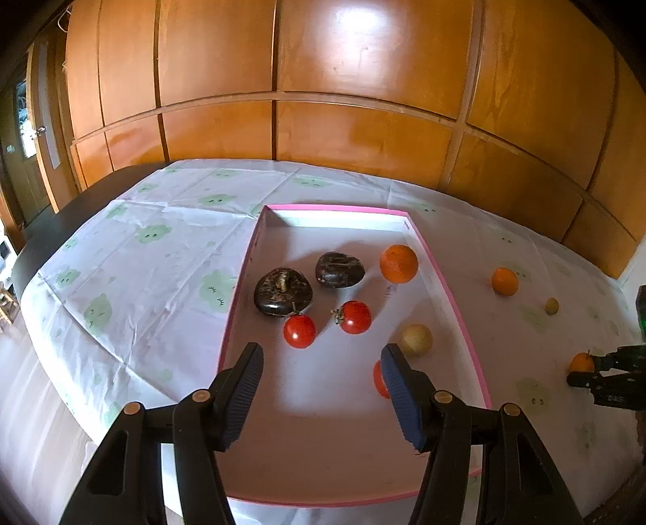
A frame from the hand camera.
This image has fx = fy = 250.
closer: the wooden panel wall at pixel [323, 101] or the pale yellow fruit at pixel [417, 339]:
The pale yellow fruit
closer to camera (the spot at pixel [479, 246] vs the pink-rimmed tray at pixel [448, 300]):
The pink-rimmed tray at pixel [448, 300]
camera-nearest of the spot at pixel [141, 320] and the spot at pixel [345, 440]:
The spot at pixel [345, 440]
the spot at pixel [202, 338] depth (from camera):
19.3cm
